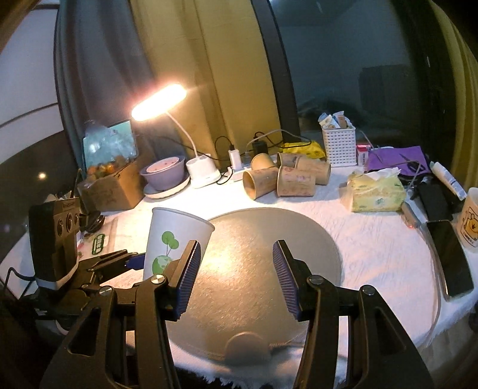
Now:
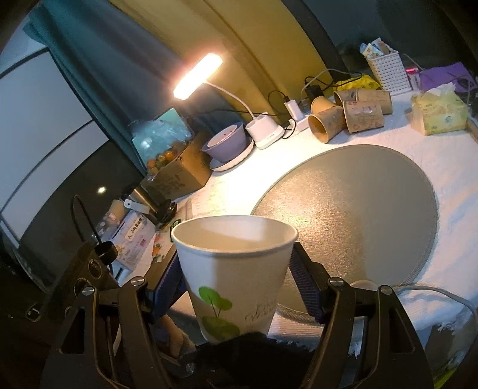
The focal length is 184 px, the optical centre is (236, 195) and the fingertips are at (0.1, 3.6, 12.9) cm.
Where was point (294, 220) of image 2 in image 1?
[201, 266]
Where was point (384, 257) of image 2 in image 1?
[276, 316]
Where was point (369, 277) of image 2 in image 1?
[258, 331]
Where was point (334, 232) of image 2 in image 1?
[234, 285]
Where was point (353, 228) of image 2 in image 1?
[253, 286]
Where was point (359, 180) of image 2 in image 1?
[270, 243]
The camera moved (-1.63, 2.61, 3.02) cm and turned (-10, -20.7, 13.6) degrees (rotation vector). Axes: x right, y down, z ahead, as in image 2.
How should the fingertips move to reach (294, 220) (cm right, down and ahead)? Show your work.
Same point in image 1: (201, 266)
Lens distortion: too large to triangulate
Depth by eye ~ 27.7 cm
Right of the camera ~ 9.0 cm
Down from the camera ~ 3.9 cm
Offset = (right, down, depth) - fingertips = (9.0, 3.9, 27.7) - (0.1, 3.6, 12.9) = (8.9, 0.3, 14.8) cm
Is that point where the fingertips would close? no
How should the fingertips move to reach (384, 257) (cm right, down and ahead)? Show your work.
Same point in image 1: (276, 316)
Lens distortion: too large to triangulate
Depth by eye ~ 14.4 cm
Right of the camera ~ 16.1 cm
Down from the camera ~ 6.7 cm
Offset = (right, down, depth) - fingertips = (16.1, 6.7, 14.4) - (0.1, 3.6, 12.9) = (16.0, 3.1, 1.5) cm
Is that point where the fingertips would close? no
